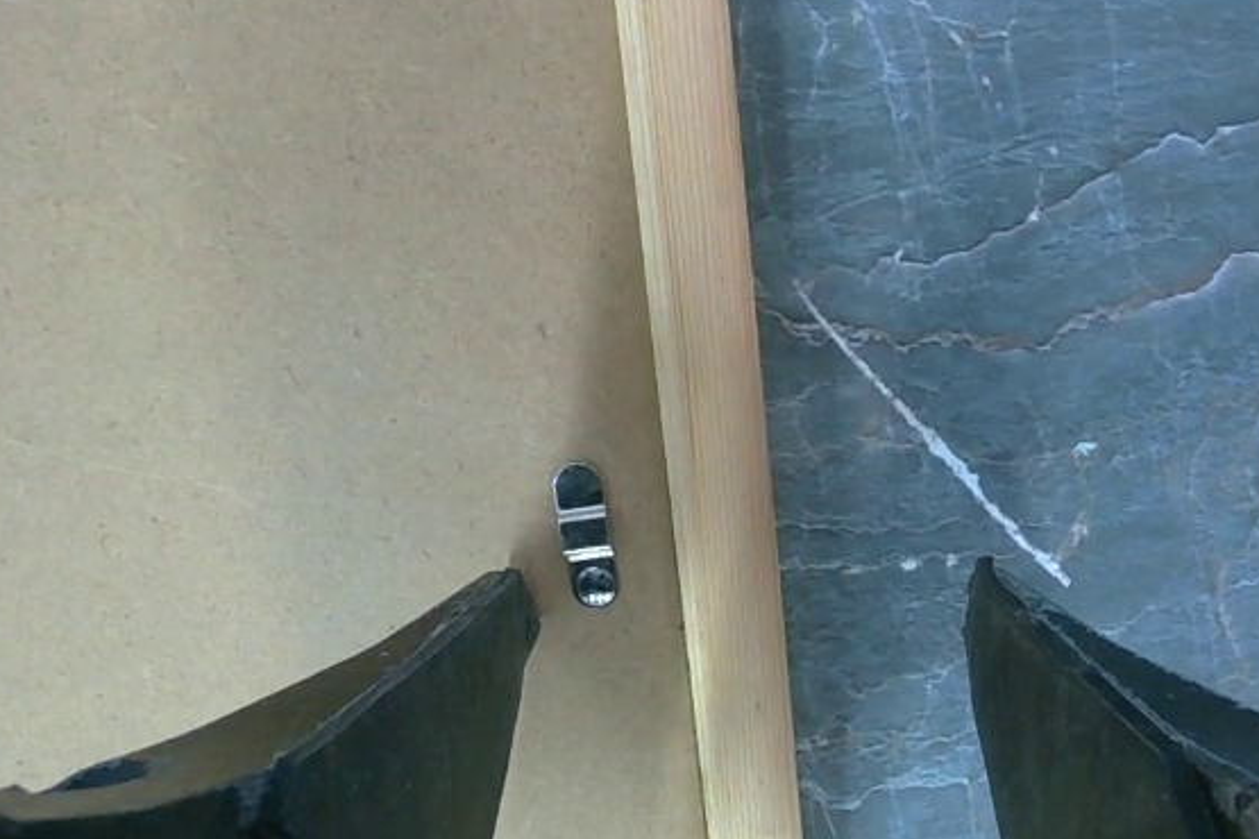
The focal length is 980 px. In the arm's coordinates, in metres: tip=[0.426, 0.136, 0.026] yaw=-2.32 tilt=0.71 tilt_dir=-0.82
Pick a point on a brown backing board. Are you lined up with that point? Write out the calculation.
Brown backing board: at (221, 289)
Spot straight below the gripper: (743, 581)
Error right in the picture ~ -0.081 m
Error up in the picture ~ 0.045 m
Picture right, in the arm's axes = (cos(yaw), sin(yaw)) = (cos(-2.32), sin(-2.32)) = (-0.681, -0.732)
Picture up, in the arm's axes = (-sin(yaw), cos(yaw)) = (0.732, -0.681)
Move = error right * picture right + error up * picture up = -0.081 * (-0.681, -0.732) + 0.045 * (0.732, -0.681) = (0.088, 0.029) m
Target = tip + move = (0.426, 0.136) + (0.088, 0.029) = (0.514, 0.165) m
Distance to move = sqrt(0.088**2 + 0.029**2) = 0.093 m
Lined up (within 0.02 m)? 0.093 >= 0.02, so no
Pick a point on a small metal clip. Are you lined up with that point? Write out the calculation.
Small metal clip: at (577, 481)
Spot straight below the gripper: (743, 581)
Error right in the picture ~ -0.027 m
Error up in the picture ~ 0.014 m
Picture right, in the arm's axes = (cos(yaw), sin(yaw)) = (cos(-2.32), sin(-2.32)) = (-0.681, -0.732)
Picture up, in the arm's axes = (-sin(yaw), cos(yaw)) = (0.732, -0.681)
Move = error right * picture right + error up * picture up = -0.027 * (-0.681, -0.732) + 0.014 * (0.732, -0.681) = (0.029, 0.010) m
Target = tip + move = (0.426, 0.136) + (0.029, 0.010) = (0.455, 0.146) m
Distance to move = sqrt(0.029**2 + 0.010**2) = 0.031 m
Lined up (within 0.02 m)? 0.031 >= 0.02, so no
